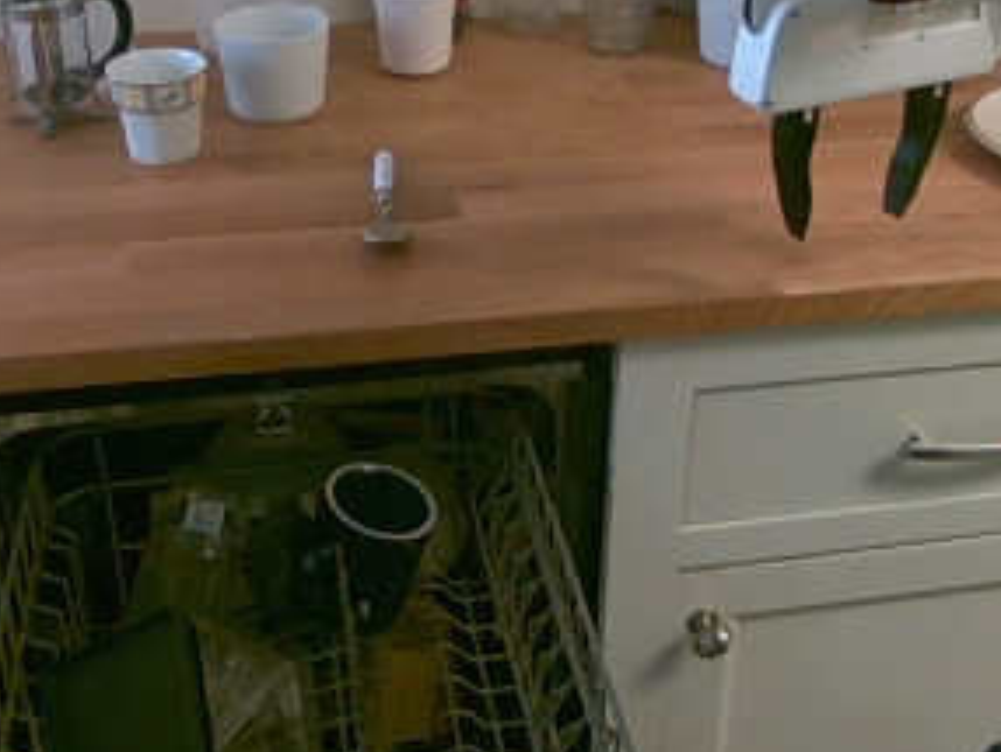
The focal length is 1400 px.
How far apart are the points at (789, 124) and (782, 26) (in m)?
0.08
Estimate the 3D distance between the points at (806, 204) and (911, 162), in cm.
8.7
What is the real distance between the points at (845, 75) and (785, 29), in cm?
6.1
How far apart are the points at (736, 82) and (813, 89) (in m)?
0.05
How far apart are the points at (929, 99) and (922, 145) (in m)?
0.03
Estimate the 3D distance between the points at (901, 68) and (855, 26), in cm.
5.0
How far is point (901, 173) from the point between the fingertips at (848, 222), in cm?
4.9
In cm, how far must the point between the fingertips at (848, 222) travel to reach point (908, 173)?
5.1
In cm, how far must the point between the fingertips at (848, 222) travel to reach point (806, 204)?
5.4
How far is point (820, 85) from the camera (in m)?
0.86
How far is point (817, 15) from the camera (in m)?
0.84
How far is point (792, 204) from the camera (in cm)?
90.8
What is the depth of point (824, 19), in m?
0.84
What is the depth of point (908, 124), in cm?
92.9
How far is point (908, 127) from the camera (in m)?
0.93
